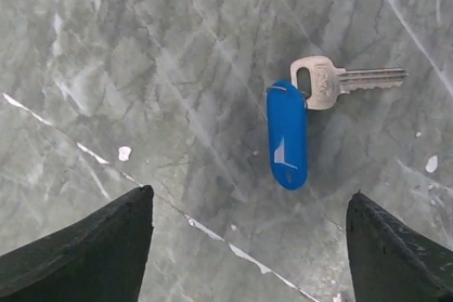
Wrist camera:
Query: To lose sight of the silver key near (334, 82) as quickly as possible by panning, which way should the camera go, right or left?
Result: left
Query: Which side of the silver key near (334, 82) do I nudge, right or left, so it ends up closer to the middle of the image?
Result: right
